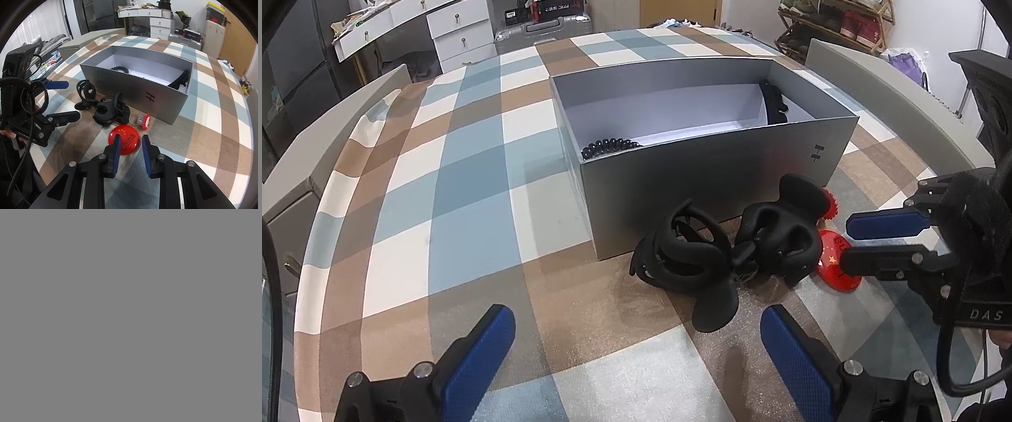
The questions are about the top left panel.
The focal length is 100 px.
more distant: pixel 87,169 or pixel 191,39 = pixel 191,39
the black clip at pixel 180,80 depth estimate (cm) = 14.6
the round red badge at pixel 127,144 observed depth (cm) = 12.3
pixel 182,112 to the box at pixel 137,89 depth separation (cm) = 2.7
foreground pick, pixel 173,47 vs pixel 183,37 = pixel 173,47
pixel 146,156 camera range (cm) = 8.3
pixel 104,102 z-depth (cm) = 13.5
